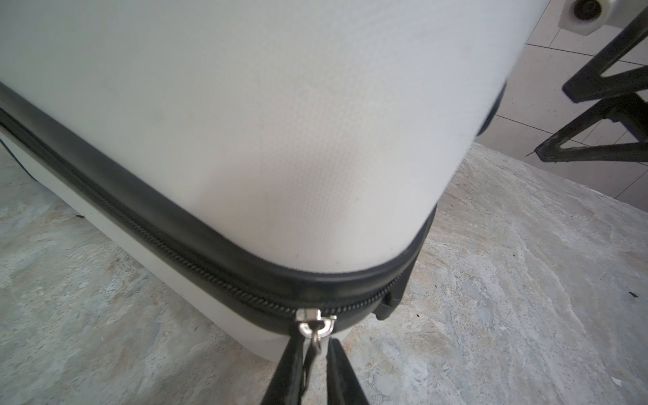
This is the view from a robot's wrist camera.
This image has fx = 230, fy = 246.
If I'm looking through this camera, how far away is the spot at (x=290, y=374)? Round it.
Approx. 7 centimeters
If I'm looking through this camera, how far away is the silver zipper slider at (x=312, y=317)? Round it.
Approx. 9 centimeters
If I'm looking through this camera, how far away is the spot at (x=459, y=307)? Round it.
Approx. 21 centimeters
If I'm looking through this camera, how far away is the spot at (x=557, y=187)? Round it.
Approx. 40 centimeters
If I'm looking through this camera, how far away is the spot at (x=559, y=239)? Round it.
Approx. 30 centimeters
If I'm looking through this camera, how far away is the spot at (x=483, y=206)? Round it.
Approx. 33 centimeters
